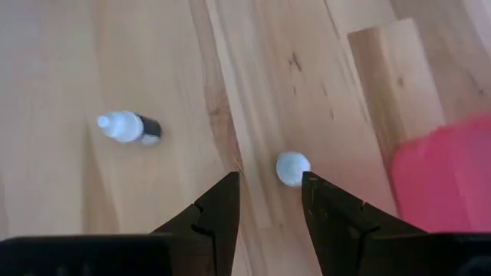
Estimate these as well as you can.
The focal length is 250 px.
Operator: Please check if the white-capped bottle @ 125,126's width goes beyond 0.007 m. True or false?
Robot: True.
